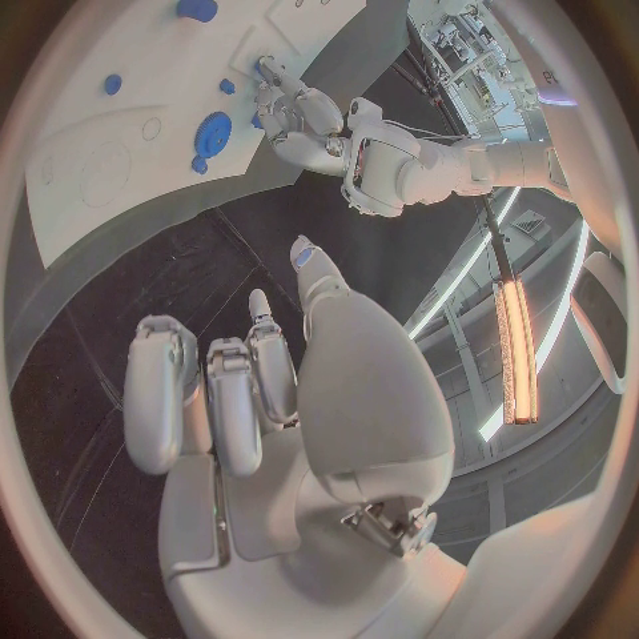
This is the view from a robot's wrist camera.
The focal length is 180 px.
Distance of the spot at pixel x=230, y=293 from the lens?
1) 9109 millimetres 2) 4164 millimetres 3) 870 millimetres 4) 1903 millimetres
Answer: 3
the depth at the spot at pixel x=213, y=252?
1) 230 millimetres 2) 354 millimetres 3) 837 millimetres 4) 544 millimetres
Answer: 3
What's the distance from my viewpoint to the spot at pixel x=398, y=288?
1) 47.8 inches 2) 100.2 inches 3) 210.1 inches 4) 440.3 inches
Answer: 1
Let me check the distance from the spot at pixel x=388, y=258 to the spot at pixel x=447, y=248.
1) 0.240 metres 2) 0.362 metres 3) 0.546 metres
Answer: 3
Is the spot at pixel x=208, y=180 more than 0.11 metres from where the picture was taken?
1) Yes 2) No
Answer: 1
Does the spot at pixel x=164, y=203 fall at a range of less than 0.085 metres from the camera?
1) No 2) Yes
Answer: 1
